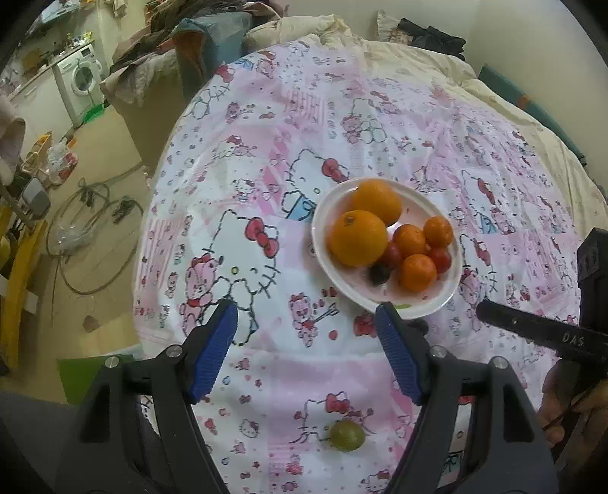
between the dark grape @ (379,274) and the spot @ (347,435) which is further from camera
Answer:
The dark grape
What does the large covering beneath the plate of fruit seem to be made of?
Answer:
It seems to be made of soft woven fabric.
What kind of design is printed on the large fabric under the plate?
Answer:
It is printed with cartoon cat faces wearing bows, along with other small figures.
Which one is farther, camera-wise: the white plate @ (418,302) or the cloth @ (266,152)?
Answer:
The cloth
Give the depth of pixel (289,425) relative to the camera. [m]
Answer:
0.157 meters
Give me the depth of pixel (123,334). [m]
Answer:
0.453 meters
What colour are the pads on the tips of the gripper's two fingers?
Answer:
Blue
